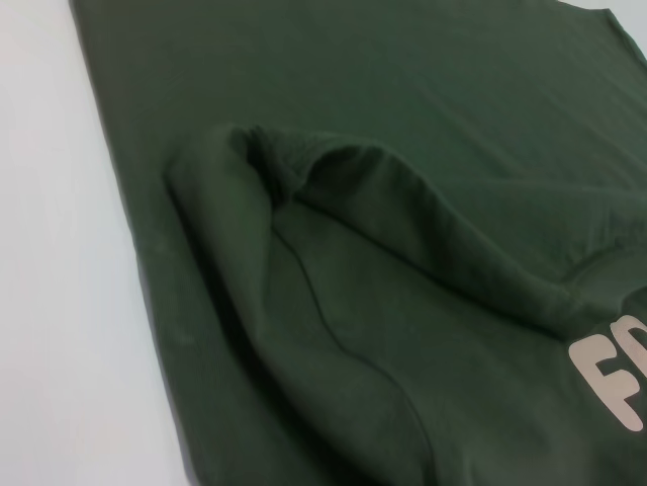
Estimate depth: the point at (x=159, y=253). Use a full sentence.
The point at (x=159, y=253) sits 22.1 cm from the camera.
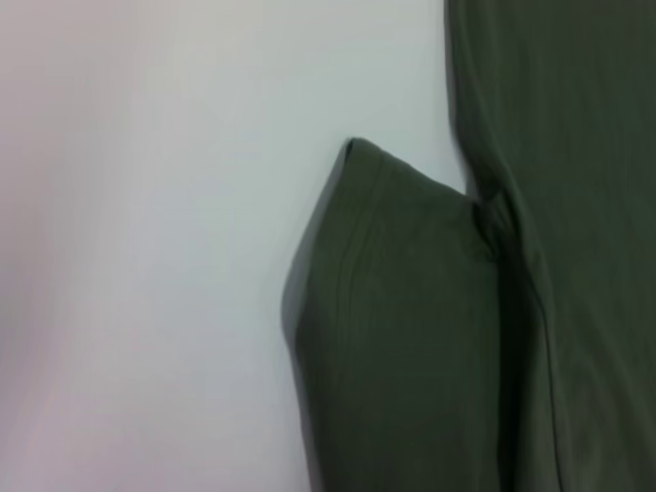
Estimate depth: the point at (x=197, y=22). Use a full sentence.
The point at (x=197, y=22) sits 22.4 cm from the camera.
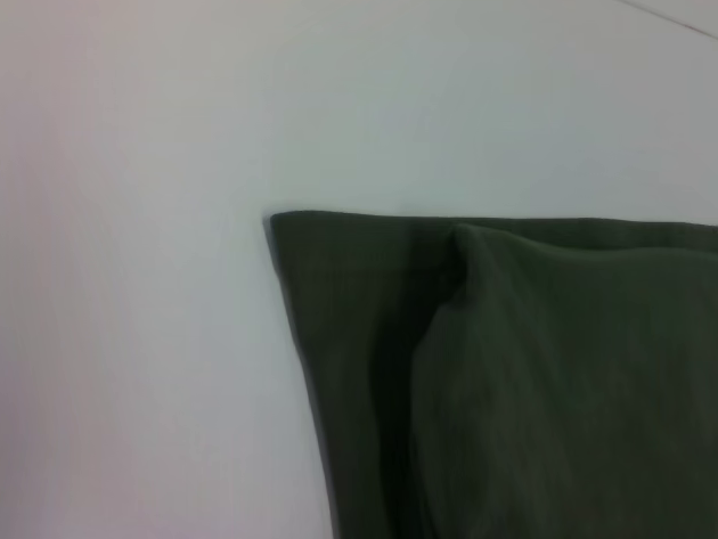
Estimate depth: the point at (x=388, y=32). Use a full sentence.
The point at (x=388, y=32) sits 26.7 cm from the camera.
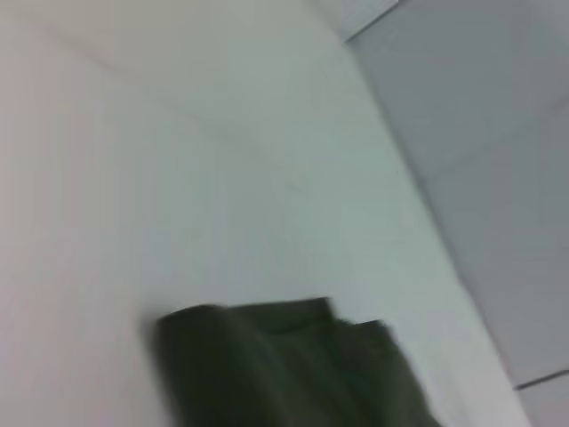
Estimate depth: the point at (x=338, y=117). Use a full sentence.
The point at (x=338, y=117) sits 78.2 cm from the camera.
